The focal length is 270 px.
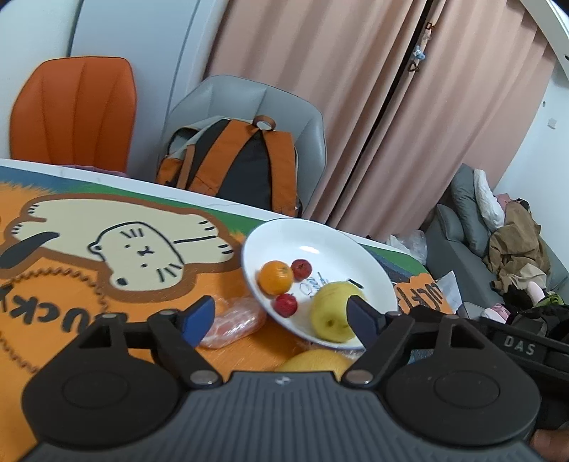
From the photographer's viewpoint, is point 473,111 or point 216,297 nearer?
point 216,297

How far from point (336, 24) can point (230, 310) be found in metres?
1.44

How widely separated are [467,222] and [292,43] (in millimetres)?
1703

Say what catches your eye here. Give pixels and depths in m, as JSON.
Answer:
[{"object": "orange backpack", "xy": [242, 160], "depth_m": 0.628}, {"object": "wrapped orange-pink packet", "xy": [233, 322], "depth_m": 0.233}, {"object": "white plate", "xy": [338, 245], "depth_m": 0.385}, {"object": "yellow-green pear", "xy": [333, 316], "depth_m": 0.239}, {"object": "orange chair", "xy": [75, 110], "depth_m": 0.614}]

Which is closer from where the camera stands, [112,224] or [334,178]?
[112,224]

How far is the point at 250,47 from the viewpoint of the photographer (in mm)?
1088

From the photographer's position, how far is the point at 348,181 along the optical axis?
1.62 meters

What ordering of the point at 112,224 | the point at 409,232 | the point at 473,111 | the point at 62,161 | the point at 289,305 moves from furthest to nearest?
1. the point at 409,232
2. the point at 473,111
3. the point at 62,161
4. the point at 112,224
5. the point at 289,305

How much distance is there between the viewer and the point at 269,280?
27.9 centimetres

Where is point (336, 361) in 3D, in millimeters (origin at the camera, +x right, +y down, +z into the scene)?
(45, 102, 194)

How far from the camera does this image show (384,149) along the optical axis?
1469 mm

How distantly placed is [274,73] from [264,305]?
132.3 cm

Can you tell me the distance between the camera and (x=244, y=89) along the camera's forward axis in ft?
2.32

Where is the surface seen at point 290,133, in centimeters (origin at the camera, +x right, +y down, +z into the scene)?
(2.2, -27.6, 67.7)

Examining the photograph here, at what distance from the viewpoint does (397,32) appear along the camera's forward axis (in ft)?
3.29

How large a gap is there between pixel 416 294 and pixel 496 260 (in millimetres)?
1717

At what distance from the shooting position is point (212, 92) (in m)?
0.67

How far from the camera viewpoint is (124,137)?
718mm
